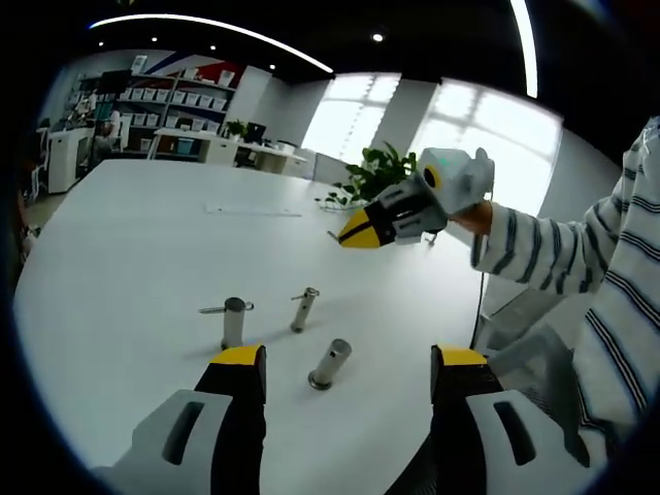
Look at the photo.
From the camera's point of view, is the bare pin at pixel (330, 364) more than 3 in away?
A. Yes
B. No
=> A
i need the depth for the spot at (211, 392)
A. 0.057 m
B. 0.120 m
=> A
